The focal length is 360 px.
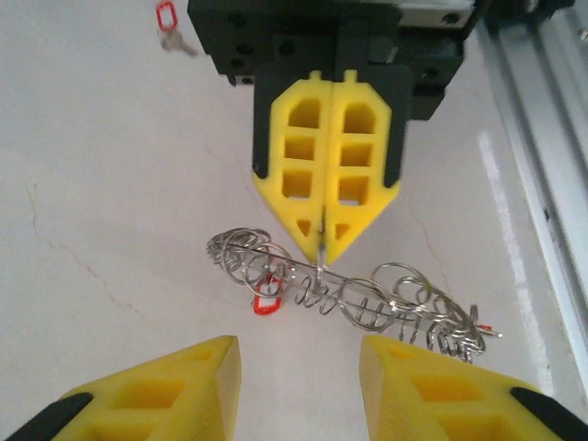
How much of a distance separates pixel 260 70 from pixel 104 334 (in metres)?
0.31

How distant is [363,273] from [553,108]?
200mm

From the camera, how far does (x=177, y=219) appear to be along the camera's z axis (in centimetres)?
34.4

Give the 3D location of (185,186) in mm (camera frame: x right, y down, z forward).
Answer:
(-106, -32, 351)

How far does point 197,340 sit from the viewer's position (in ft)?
1.01

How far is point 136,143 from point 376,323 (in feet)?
0.98

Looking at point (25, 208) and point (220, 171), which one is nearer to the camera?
point (220, 171)

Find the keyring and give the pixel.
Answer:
[367,296]

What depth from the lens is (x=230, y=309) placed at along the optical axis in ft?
1.01

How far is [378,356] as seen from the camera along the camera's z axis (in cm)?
7.7

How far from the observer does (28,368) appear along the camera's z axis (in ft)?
1.12

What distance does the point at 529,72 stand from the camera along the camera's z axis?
29.7 cm

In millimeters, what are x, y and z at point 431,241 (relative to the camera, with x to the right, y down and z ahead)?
(107, 17, 282)

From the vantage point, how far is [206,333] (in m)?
0.31

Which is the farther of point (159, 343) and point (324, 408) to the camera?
point (159, 343)

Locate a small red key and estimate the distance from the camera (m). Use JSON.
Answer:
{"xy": [266, 300], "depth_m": 0.301}

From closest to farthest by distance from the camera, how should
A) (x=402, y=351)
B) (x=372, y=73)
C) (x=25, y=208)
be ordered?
(x=402, y=351)
(x=372, y=73)
(x=25, y=208)

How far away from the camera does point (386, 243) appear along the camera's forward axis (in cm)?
29.0

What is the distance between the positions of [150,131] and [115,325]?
19.7cm
